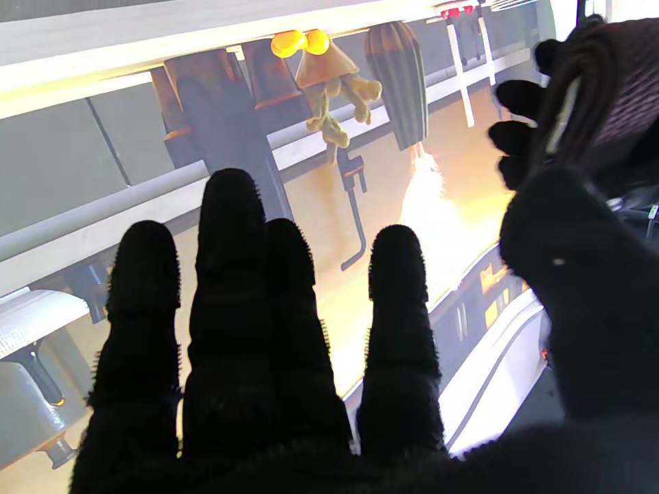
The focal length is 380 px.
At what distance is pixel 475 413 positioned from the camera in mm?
904

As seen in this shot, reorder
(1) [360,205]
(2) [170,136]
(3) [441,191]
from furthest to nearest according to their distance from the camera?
(3) [441,191] > (1) [360,205] > (2) [170,136]

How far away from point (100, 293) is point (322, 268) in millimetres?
282

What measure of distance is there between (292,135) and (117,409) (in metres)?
0.430

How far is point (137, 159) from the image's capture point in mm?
351

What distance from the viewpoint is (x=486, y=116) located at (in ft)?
2.626

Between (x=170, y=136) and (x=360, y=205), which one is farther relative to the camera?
(x=360, y=205)

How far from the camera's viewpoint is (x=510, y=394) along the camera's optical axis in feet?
3.358

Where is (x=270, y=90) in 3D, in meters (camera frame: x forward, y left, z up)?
(0.446, 0.072, 0.188)

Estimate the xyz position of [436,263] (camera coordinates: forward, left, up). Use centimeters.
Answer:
(72.9, -19.7, -3.0)

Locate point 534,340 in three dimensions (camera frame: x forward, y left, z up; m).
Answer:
(1.091, -0.557, -0.258)

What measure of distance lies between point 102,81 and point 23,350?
0.828ft

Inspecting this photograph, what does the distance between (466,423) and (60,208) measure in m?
0.902

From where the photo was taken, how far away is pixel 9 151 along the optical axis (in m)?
0.283

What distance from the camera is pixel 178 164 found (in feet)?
1.243

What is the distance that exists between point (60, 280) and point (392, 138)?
1.616 ft

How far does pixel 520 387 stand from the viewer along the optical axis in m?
1.065

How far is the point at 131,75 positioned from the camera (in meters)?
0.342

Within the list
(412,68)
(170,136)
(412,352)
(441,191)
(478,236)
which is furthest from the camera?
(478,236)

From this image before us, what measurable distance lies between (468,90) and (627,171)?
0.562 meters

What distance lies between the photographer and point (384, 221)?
0.609 meters

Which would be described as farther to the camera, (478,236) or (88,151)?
(478,236)

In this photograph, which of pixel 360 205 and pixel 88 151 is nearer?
pixel 88 151
